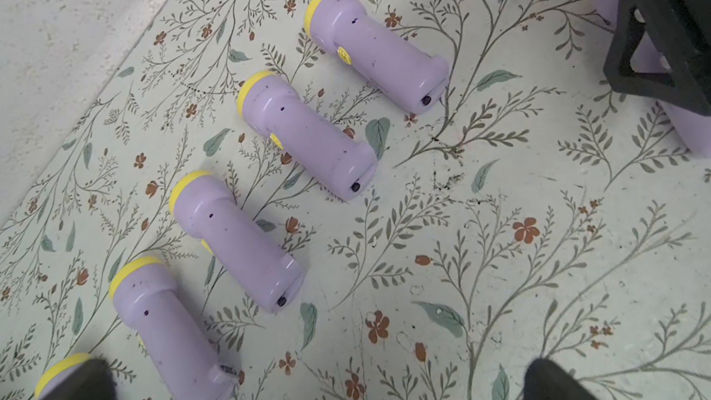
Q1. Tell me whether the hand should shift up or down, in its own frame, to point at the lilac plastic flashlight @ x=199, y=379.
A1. Down

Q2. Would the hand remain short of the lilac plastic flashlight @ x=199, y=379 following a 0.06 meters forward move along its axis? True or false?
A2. True

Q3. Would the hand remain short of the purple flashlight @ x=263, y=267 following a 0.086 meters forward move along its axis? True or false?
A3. True

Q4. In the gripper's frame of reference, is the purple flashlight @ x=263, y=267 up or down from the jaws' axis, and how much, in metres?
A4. Down: 0.115 meters

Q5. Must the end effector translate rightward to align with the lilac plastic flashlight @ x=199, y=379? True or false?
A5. False

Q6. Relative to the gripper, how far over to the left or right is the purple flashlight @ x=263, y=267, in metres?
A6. Left: 0.042 meters

